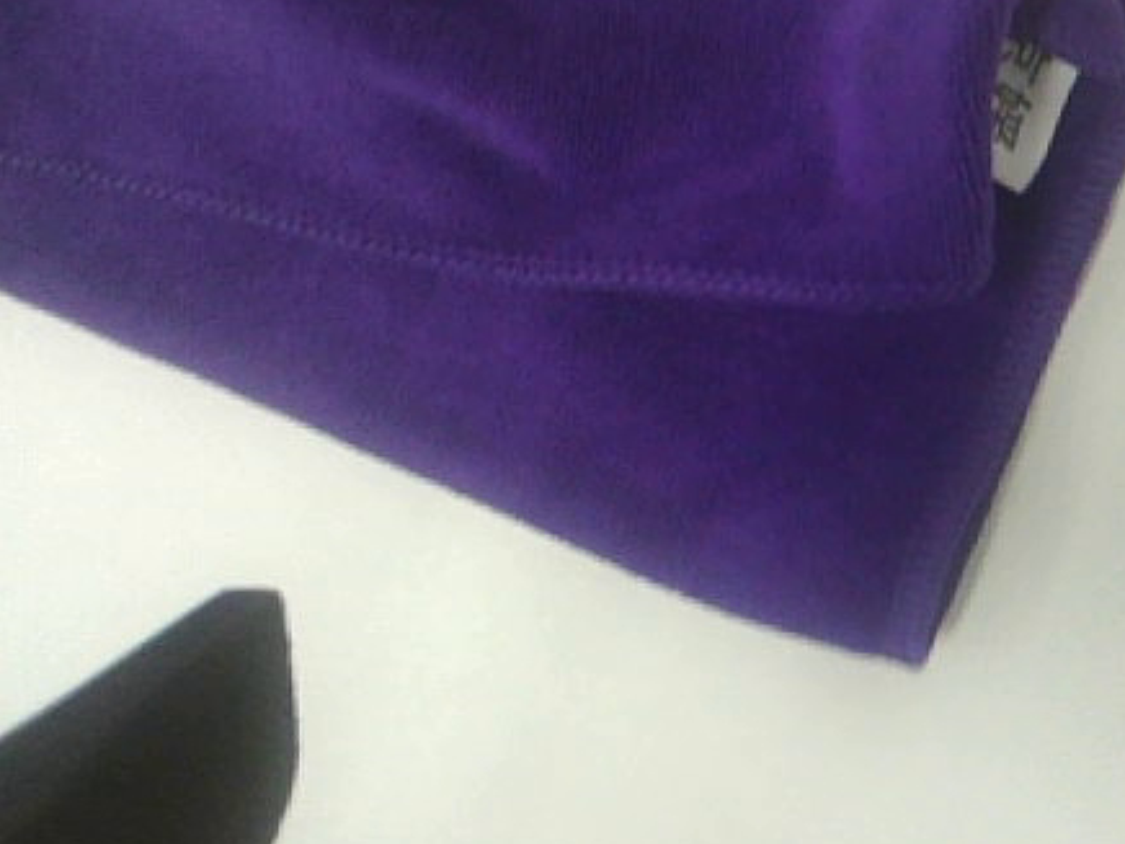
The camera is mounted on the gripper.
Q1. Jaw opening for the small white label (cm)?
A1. ~1.2 centimeters

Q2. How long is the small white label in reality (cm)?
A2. ~2.3 centimeters

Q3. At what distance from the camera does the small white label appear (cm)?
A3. ~21.7 centimeters

